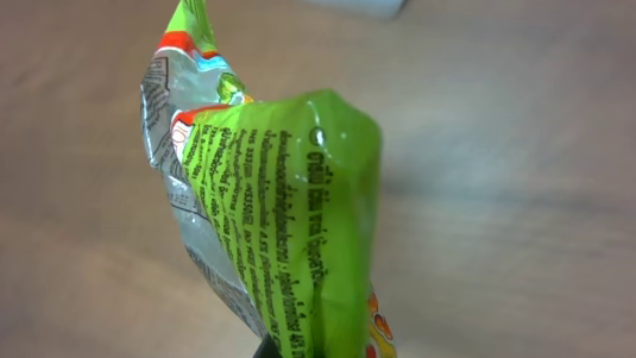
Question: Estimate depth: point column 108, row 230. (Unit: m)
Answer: Point column 108, row 230 appears at a camera distance of 0.289 metres.

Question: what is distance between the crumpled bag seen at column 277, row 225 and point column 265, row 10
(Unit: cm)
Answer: From the crumpled bag seen at column 277, row 225 to point column 265, row 10 it is 25.7 centimetres.

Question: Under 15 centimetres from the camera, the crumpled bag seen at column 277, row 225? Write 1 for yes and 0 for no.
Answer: 1

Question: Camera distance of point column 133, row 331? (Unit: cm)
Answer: Point column 133, row 331 has a depth from the camera of 27.9 centimetres.

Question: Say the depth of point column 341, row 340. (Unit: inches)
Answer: In camera coordinates, point column 341, row 340 has a depth of 2.5 inches.

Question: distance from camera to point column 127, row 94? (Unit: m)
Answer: The camera is separated from point column 127, row 94 by 0.296 metres.

